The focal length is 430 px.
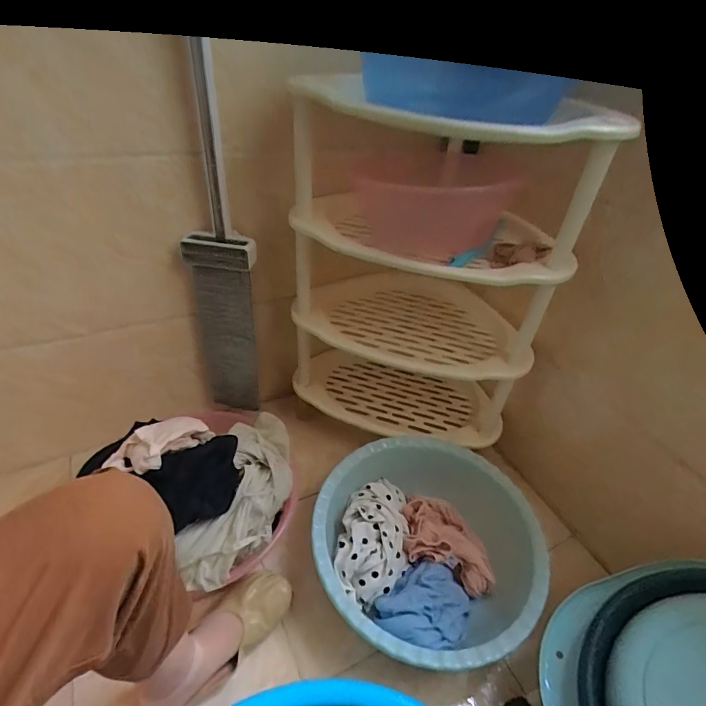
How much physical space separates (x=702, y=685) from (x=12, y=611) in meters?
0.676

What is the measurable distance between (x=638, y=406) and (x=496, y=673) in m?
0.502

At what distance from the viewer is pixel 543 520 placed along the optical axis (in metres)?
0.909

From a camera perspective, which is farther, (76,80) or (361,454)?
(361,454)

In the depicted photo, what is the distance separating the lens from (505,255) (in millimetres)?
693

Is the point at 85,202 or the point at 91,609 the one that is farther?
the point at 85,202

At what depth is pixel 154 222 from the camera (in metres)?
0.688

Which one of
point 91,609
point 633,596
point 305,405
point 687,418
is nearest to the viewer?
point 91,609

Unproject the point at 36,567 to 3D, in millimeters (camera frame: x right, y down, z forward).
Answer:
(-212, 143, 286)

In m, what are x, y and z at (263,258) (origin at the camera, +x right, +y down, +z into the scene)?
(-0.172, -0.180, 0.820)

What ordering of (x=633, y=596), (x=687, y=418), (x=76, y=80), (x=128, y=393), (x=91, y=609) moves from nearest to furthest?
(x=91, y=609), (x=76, y=80), (x=633, y=596), (x=687, y=418), (x=128, y=393)

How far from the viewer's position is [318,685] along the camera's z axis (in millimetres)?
505

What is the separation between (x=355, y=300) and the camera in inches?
39.27

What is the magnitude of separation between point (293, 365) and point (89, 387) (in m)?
0.447

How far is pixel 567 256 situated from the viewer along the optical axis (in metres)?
0.632

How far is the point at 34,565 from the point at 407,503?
0.639 m

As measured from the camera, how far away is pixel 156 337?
85.0 cm

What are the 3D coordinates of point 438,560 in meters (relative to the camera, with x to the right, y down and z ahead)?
(0.146, 0.354, 0.732)

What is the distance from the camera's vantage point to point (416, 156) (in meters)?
0.795

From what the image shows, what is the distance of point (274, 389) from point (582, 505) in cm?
74.5

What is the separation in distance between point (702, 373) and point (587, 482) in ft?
0.965

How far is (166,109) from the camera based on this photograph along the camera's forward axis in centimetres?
49.6
